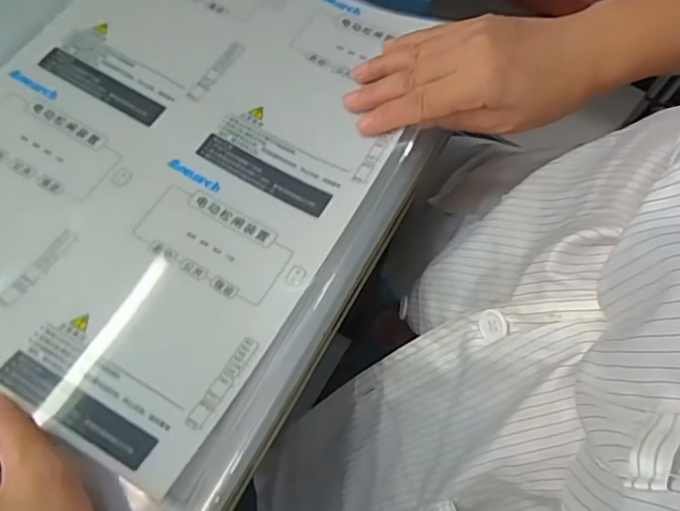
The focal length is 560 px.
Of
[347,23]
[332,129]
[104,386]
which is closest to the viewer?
[104,386]

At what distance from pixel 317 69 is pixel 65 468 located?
0.305 meters

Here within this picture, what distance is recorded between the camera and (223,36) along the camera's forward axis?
429mm

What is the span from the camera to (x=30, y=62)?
41.5cm

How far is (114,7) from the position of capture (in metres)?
0.438

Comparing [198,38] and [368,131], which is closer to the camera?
[368,131]

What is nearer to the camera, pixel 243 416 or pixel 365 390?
pixel 243 416

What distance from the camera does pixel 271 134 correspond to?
394 millimetres

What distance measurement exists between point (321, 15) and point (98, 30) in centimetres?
16.3

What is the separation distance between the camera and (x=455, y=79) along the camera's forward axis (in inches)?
13.60

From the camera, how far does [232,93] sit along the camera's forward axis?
1.334 ft

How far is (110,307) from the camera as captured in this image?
1.098 ft

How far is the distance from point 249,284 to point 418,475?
0.173m

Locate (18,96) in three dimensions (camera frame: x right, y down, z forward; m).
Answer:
(-0.221, -0.108, 0.404)

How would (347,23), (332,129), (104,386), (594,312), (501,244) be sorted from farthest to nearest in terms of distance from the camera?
(347,23) > (332,129) > (501,244) > (104,386) > (594,312)

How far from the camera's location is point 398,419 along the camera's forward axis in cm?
38.8

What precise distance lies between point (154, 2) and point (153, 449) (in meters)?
0.330

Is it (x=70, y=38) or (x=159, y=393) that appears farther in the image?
(x=70, y=38)

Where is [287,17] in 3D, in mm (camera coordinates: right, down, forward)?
(-38, -177, 437)

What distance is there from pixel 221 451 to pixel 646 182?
267 mm

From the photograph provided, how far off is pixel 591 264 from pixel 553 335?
0.040m

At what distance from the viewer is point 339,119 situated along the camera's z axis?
389 millimetres

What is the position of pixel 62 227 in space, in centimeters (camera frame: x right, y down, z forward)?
(-17.3, -1.6, 36.0)
